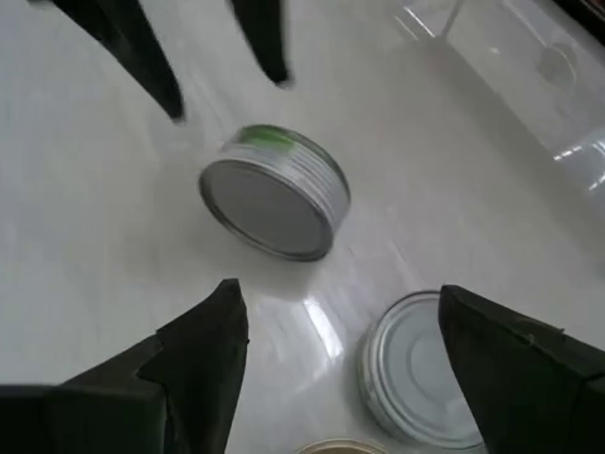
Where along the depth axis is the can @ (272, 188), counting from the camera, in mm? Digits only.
212
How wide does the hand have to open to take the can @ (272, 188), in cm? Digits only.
7.4
